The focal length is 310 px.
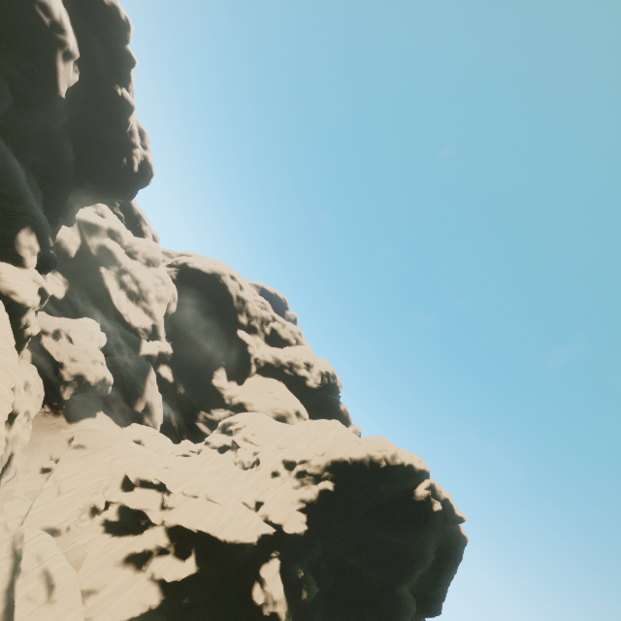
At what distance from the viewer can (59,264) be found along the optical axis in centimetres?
7056

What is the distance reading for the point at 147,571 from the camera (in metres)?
30.0

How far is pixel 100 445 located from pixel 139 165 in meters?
50.7

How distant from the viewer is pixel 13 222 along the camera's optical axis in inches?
1468

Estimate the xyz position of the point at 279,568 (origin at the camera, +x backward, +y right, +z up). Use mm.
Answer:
(-35156, -3461, -29169)

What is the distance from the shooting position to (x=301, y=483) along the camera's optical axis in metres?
44.0

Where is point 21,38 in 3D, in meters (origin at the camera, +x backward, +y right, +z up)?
(-31.33, -29.13, 27.46)

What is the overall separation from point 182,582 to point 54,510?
52.0 feet

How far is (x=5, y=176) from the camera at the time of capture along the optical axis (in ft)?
119

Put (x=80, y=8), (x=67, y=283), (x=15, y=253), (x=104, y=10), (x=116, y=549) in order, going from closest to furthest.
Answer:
1. (x=116, y=549)
2. (x=15, y=253)
3. (x=80, y=8)
4. (x=104, y=10)
5. (x=67, y=283)

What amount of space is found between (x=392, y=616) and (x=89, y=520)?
136 ft

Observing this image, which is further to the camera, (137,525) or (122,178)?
(122,178)

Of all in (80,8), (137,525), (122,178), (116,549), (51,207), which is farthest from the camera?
(122,178)

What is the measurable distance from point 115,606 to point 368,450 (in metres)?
31.6

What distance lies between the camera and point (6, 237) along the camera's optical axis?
36.4 meters

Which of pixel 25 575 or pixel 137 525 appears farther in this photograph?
pixel 137 525

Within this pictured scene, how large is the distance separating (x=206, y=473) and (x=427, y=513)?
3262 cm

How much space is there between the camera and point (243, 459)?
2085 inches

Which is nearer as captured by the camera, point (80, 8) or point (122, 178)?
point (80, 8)

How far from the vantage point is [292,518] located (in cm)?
3878

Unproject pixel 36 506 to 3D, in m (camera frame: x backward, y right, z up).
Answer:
(-32.66, -28.83, -20.56)

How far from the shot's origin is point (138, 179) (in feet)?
201

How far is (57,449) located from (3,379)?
932 inches
